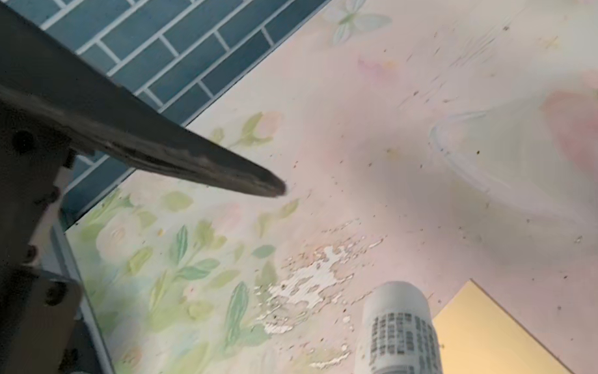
sensor-to-spot at pixel 144,331 distance: 20.9 in.
the spot at pixel 517,118 range from camera: 17.4 in.
the spot at pixel 43,331 depth (from camera): 6.3 in.
d(the spot at pixel 43,331, the spot at pixel 144,331): 15.5 in.
the spot at pixel 145,51 to the spot at pixel 159,145 dist: 23.8 in.
the spot at pixel 159,145 range from camera: 4.7 in.
farther object (the spot at pixel 145,51 | the spot at pixel 229,244): The spot at pixel 145,51.
distance camera to the spot at pixel 438,150: 18.4 in.
